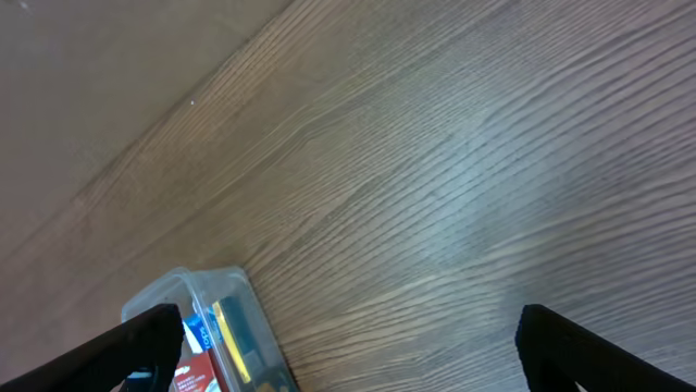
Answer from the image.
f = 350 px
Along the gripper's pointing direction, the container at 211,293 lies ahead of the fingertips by 258 mm.
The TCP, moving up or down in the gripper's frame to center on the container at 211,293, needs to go 208 mm down.
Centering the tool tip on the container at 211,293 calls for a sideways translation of 160 mm left.
